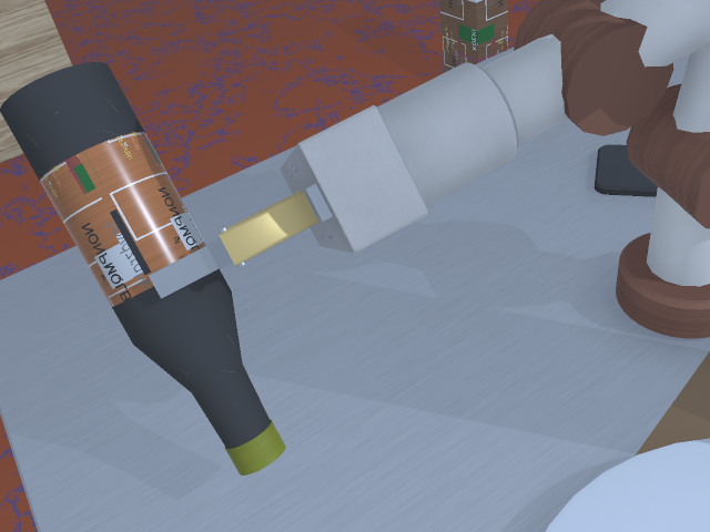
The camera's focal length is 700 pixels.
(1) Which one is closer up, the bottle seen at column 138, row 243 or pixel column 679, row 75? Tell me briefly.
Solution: The bottle seen at column 138, row 243 is closest.
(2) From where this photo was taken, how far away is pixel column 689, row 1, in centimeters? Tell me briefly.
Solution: The camera is 36.1 cm from pixel column 689, row 1.
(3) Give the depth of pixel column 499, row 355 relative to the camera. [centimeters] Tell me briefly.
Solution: 48.8 cm, roughly.
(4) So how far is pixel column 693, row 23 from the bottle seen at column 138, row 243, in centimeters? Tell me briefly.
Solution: My estimate is 30.9 cm.
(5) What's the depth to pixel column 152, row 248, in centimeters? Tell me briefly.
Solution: About 35.4 cm from the camera.
